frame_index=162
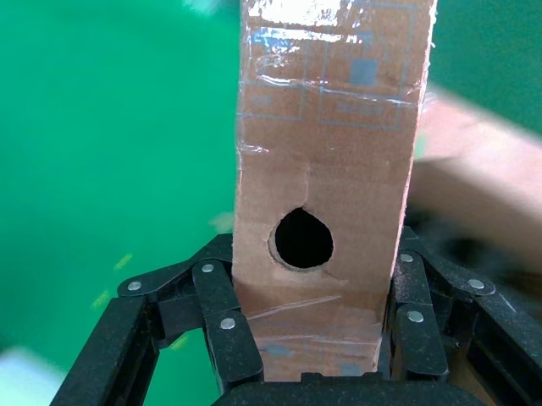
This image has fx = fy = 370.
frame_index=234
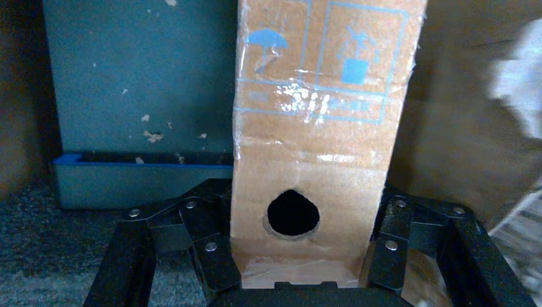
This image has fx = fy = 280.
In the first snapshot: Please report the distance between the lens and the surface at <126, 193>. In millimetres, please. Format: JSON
{"answer_mm": 543}
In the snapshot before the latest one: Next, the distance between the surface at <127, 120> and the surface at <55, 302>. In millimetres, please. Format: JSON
{"answer_mm": 279}
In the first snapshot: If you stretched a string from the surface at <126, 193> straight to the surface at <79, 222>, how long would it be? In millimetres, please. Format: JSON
{"answer_mm": 80}
